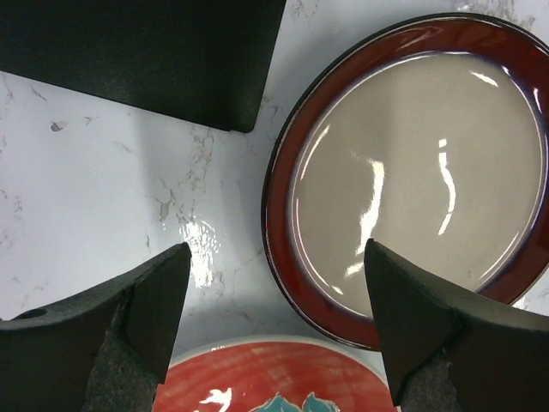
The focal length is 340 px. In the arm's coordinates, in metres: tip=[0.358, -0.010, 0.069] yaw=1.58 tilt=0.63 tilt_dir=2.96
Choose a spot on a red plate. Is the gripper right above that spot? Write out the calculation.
Red plate: at (500, 42)
Spot straight below the gripper: (267, 226)
Error right in the picture: about 0.124 m
Error up in the picture: about 0.095 m
Picture right, in the arm's axes = (cos(yaw), sin(yaw)) = (cos(1.58), sin(1.58)) = (-0.009, 1.000)
Picture up, in the arm's axes = (-sin(yaw), cos(yaw)) = (-1.000, -0.009)
Move = error right * picture right + error up * picture up = 0.124 * (-0.009, 1.000) + 0.095 * (-1.000, -0.009) = (-0.096, 0.123) m
New position = tip + move = (0.358, -0.010) + (-0.096, 0.123) = (0.262, 0.113) m
Distance to move = sqrt((-0.096)^2 + 0.123^2) = 0.156 m
Lined up (within 0.02 m)? 0.156 >= 0.02, so no
